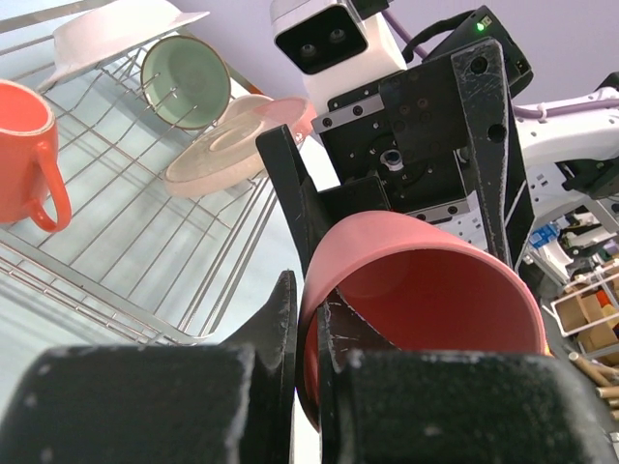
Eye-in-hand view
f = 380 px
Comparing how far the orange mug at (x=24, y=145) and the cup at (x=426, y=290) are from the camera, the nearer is the cup.
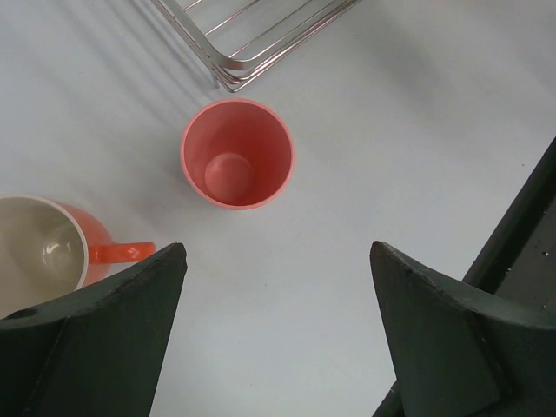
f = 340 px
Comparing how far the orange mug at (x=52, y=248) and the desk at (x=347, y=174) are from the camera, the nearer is the orange mug.
